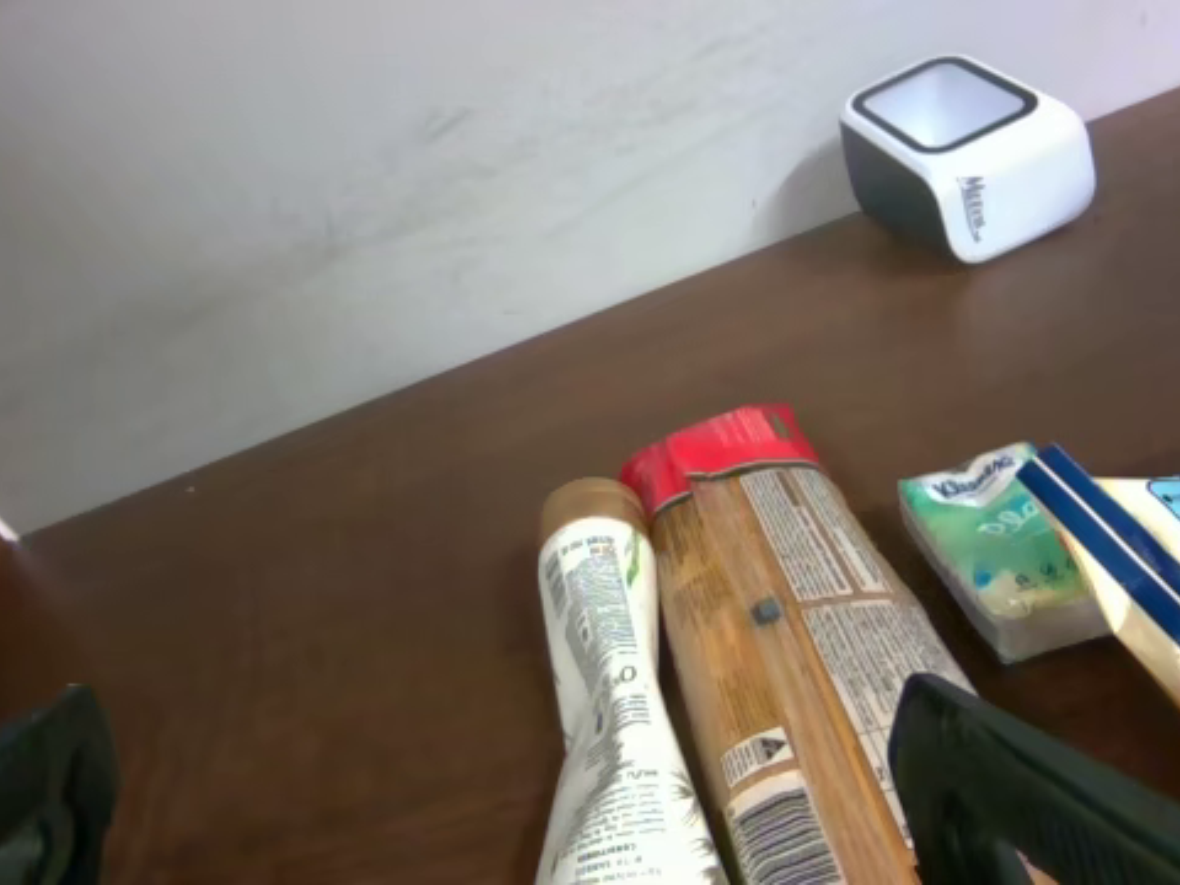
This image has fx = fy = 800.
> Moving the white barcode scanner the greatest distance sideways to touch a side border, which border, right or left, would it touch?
left
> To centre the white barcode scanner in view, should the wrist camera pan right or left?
right
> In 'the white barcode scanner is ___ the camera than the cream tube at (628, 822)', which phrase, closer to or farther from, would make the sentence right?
farther from
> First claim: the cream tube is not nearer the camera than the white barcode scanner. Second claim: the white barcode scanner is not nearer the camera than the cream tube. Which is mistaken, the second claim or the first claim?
the first claim
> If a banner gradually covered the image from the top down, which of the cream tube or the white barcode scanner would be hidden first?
the white barcode scanner
